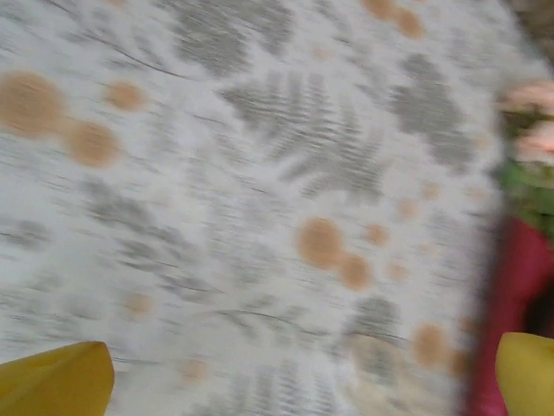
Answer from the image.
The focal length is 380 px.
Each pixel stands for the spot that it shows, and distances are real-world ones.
Euclidean the spot at x=40, y=42–the spot at x=352, y=53: 0.237 m
the spot at x=396, y=368 depth (from camera): 0.323 m
depth of the spot at x=207, y=185: 0.273 m
the spot at x=338, y=32 observed depth: 0.335 m
lens-to-spot at x=40, y=42 distance: 0.240 m
the spot at x=352, y=53 camera depth: 0.339 m
